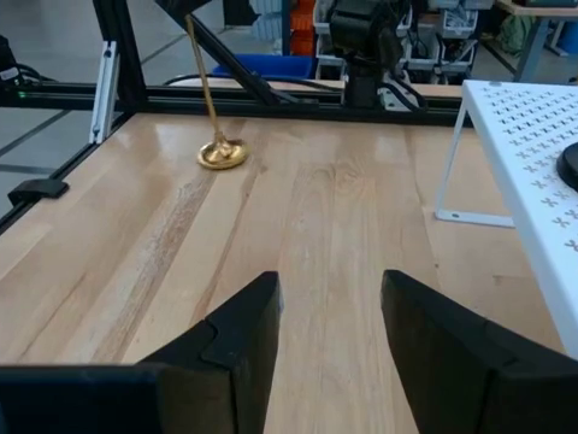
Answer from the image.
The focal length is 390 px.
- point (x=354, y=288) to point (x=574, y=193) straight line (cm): 17.6
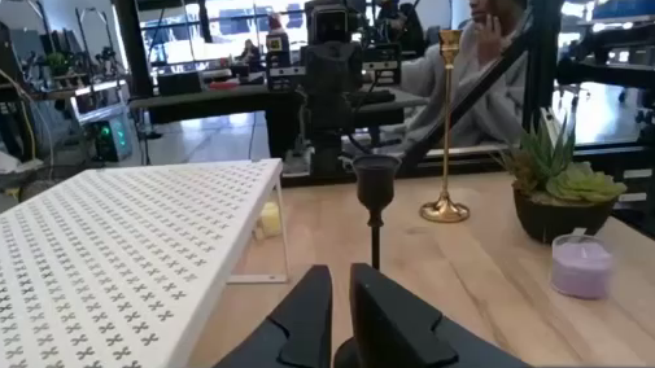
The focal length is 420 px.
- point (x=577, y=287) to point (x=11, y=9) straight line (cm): 549.6
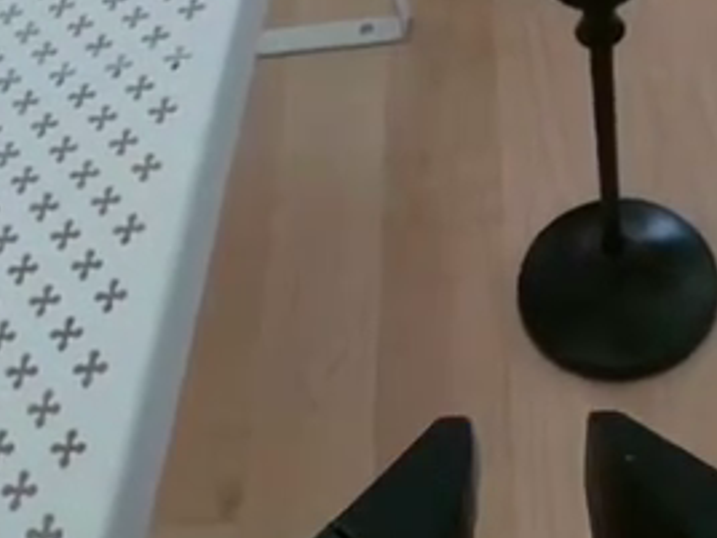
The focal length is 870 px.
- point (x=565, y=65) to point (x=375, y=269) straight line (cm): 11.8
